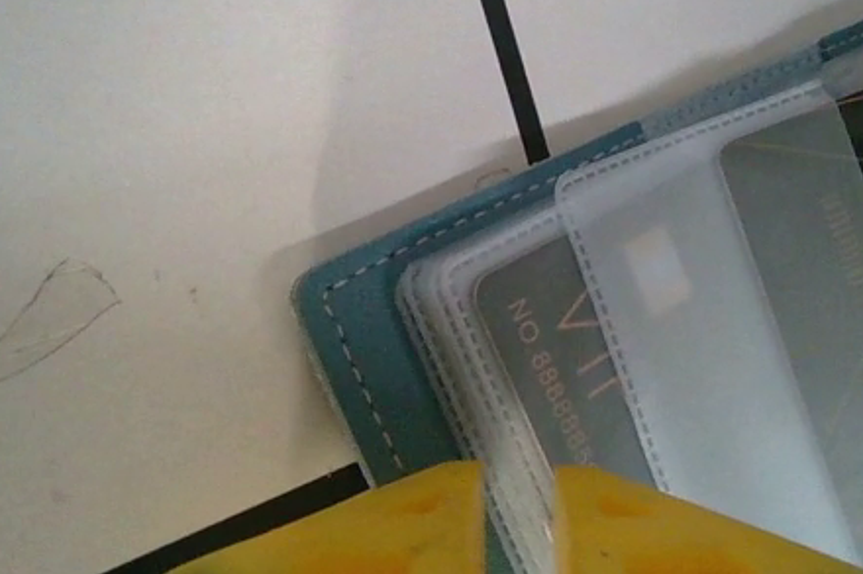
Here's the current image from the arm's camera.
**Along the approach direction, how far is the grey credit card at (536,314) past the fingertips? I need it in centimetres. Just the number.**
1.4

